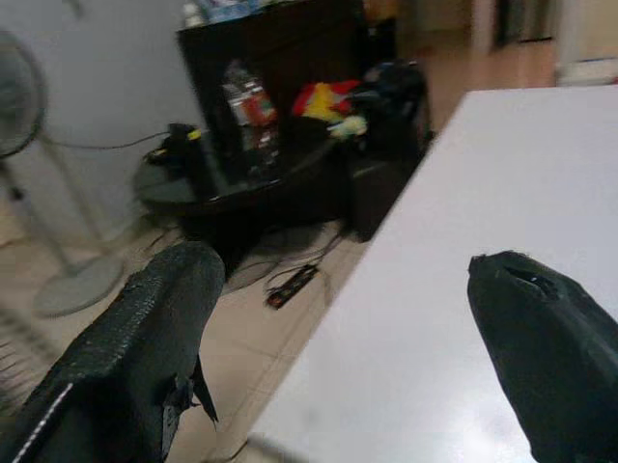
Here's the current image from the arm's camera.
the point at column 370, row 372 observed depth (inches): 10.8
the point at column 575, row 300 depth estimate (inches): 2.7
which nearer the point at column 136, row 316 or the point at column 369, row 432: point at column 136, row 316
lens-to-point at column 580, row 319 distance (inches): 2.6
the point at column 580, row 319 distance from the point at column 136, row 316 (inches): 2.9
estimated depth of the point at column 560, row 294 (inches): 2.8
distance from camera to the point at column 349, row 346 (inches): 11.6
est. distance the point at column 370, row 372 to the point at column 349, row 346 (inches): 1.1
